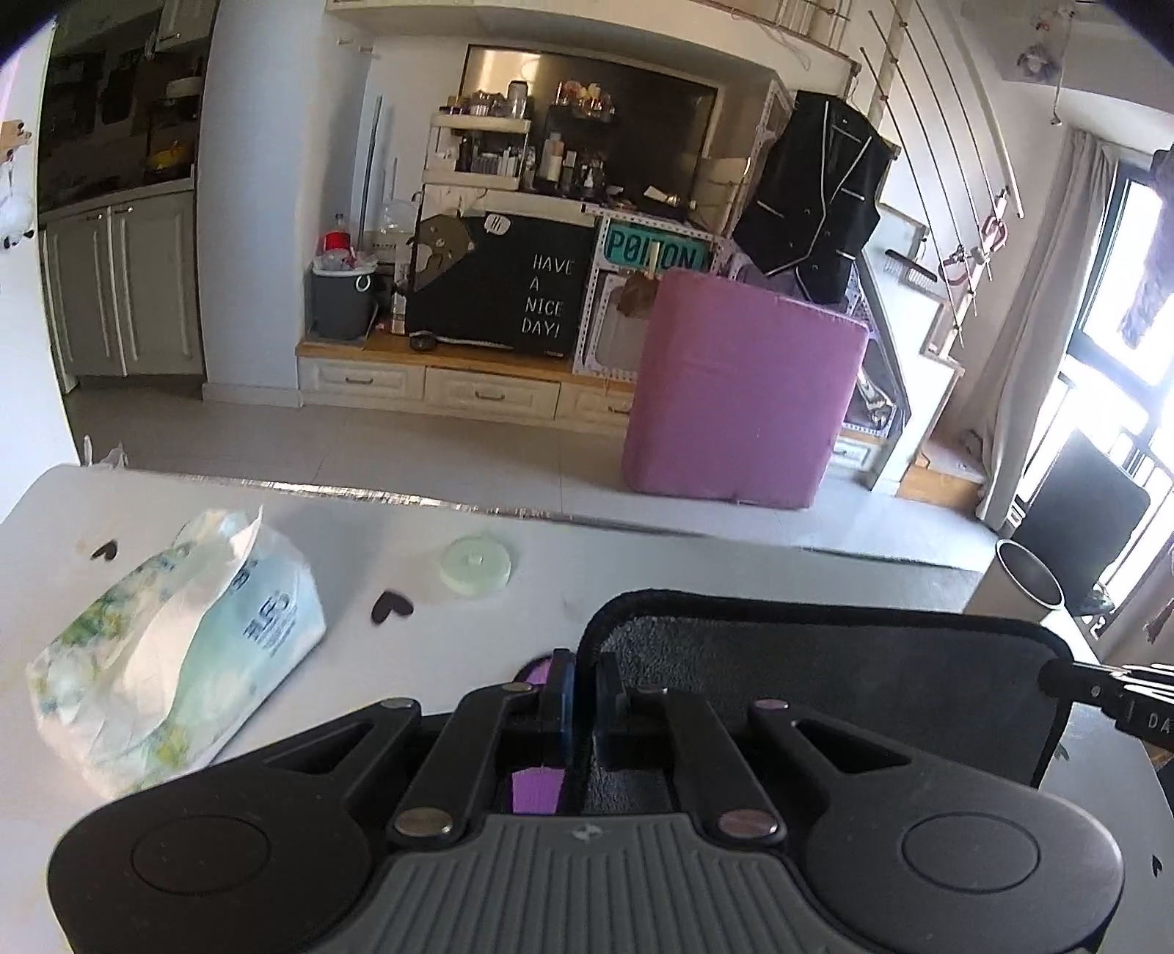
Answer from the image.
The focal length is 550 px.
The estimated depth of the pale green round lid from the camera is 37 cm.
The width across the pale green round lid works out to 5 cm.
The 3D distance between the tissue paper pack @ (165,667) and the pale green round lid @ (475,564) comes to 22 cm.
From where the picture was taken, the tissue paper pack is about 20 cm away.
